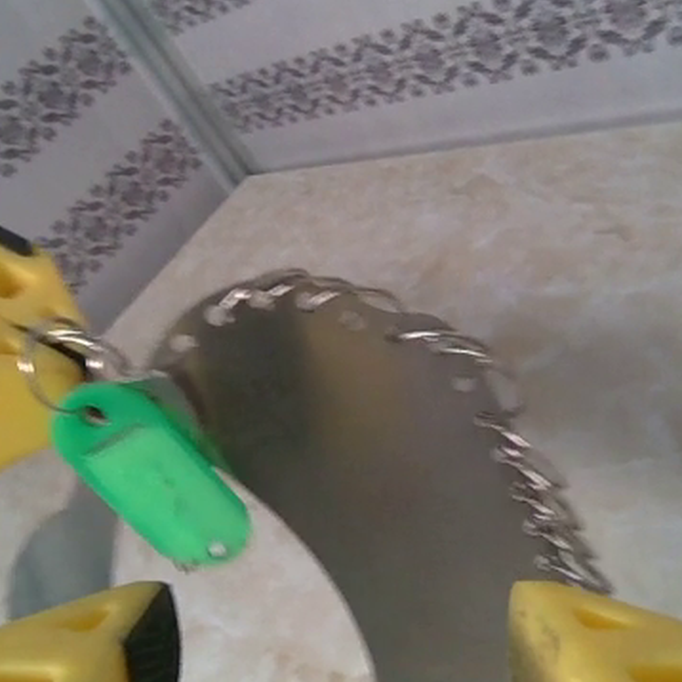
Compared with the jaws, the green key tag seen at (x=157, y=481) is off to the left.
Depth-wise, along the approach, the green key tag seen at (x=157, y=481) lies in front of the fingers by 45 mm.
